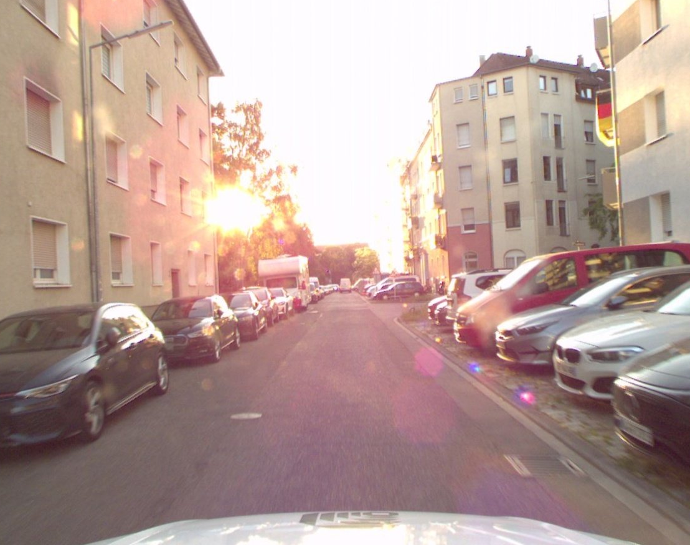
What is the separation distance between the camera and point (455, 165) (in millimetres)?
50281

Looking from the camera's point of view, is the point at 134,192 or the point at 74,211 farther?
the point at 134,192

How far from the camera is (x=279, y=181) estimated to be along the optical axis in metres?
44.7

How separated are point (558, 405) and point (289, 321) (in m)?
17.5

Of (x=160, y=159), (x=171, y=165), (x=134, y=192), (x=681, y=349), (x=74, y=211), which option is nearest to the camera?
(x=681, y=349)

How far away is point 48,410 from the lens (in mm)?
5702

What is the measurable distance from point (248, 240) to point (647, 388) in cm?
4535

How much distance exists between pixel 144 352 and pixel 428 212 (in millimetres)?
55756

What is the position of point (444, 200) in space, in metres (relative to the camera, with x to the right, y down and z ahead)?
(8.35, -6.03, 51.48)

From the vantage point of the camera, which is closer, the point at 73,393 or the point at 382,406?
the point at 73,393

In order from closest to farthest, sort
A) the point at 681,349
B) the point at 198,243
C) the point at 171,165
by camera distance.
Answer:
the point at 681,349 < the point at 171,165 < the point at 198,243

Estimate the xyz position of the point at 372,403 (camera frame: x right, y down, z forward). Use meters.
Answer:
(0.32, 1.58, 7.30)

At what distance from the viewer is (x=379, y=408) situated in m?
7.09

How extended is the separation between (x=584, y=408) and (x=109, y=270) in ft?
48.1

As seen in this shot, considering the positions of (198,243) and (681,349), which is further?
(198,243)

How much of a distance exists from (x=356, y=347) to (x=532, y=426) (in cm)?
740

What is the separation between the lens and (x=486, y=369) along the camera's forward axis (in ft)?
32.2

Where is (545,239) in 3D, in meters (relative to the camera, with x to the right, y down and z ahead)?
(15.56, -2.52, 47.32)

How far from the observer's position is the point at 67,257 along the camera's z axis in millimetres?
15152

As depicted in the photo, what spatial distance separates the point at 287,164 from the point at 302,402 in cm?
4121

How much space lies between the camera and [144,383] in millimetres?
8000

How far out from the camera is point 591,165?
1986 inches

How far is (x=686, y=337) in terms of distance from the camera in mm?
5116
